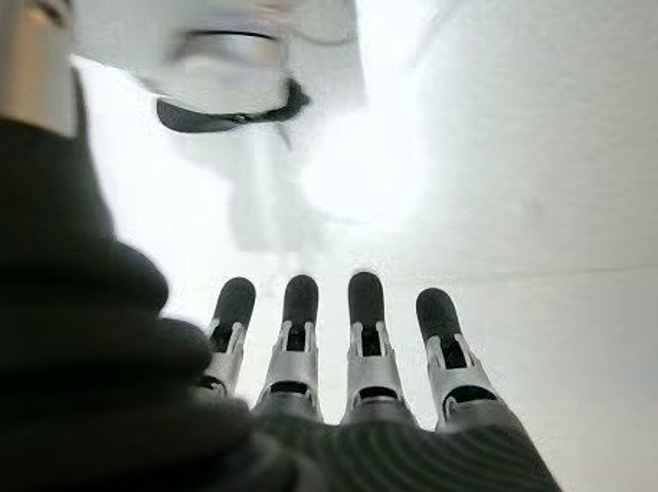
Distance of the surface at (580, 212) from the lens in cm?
About 65.8 centimeters
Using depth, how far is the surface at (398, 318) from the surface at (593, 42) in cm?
About 45.8 centimeters
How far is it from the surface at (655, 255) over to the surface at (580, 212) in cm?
About 13.1 centimeters
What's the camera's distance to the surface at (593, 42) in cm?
About 59.2 centimeters
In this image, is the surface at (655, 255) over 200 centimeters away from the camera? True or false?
False
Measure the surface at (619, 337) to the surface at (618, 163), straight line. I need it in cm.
About 26.3 centimeters
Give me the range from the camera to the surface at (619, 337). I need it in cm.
About 71.8 centimeters
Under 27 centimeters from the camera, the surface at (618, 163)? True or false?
False
